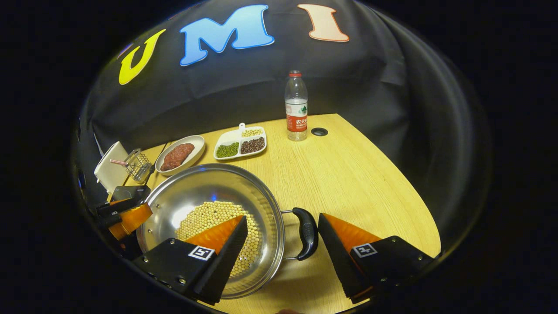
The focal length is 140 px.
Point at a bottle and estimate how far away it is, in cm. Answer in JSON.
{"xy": [295, 90], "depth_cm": 30.6}
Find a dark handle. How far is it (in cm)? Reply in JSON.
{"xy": [307, 227], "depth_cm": 13.4}
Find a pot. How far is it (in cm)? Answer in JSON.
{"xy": [210, 182], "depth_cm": 23.5}
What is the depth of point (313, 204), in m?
0.233
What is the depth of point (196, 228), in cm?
19.0
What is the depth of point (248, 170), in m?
0.327
